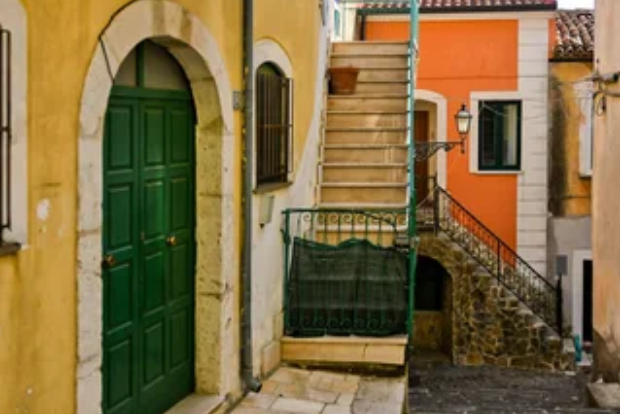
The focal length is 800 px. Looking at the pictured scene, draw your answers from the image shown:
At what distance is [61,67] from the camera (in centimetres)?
411

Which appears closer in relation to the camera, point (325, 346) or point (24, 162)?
point (24, 162)

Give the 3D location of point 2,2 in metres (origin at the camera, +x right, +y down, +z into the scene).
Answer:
(-1.38, -0.92, 3.63)

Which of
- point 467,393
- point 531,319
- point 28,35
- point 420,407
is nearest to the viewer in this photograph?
point 28,35

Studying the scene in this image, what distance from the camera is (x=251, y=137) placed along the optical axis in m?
6.79

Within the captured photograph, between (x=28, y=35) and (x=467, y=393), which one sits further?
(x=467, y=393)

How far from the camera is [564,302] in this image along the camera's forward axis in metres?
17.7

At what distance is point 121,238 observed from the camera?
17.4ft

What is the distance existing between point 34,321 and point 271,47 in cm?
425

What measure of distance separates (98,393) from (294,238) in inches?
151

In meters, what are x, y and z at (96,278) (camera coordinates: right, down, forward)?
(-1.18, 0.39, 4.55)

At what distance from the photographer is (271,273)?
24.8 ft

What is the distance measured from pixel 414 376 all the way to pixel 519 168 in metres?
6.42

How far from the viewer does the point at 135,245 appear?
5.47 metres

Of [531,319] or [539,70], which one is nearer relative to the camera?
[531,319]

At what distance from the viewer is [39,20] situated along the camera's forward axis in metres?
3.91

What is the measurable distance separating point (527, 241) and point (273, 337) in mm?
11403

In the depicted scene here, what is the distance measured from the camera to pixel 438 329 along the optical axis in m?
17.4

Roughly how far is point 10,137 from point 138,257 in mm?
1907

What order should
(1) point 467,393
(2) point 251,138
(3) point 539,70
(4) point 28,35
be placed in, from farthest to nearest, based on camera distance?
(3) point 539,70 > (1) point 467,393 > (2) point 251,138 > (4) point 28,35

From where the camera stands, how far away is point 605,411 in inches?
354

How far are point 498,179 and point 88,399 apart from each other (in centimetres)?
1439

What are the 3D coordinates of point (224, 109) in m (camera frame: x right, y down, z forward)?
(-0.66, -0.76, 6.27)
